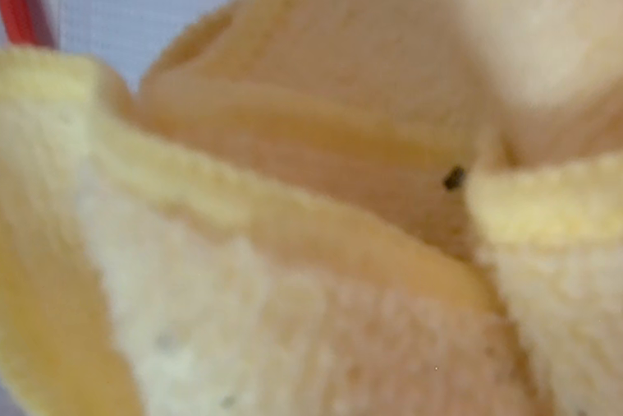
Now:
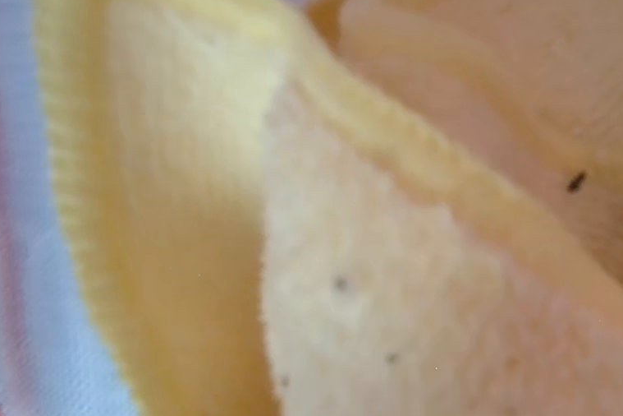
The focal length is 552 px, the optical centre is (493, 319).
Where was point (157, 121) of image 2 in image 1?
moved
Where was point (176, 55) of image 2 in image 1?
moved
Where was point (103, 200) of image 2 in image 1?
moved
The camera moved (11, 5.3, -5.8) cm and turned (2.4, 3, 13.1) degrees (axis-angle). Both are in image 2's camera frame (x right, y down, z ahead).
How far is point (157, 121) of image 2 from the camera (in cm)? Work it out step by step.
In image 1: it moved, so can't triangulate
Depth ≈ 6.3 cm
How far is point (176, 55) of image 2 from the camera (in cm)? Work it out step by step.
In image 1: it moved, so can't triangulate
Depth ≈ 6.2 cm
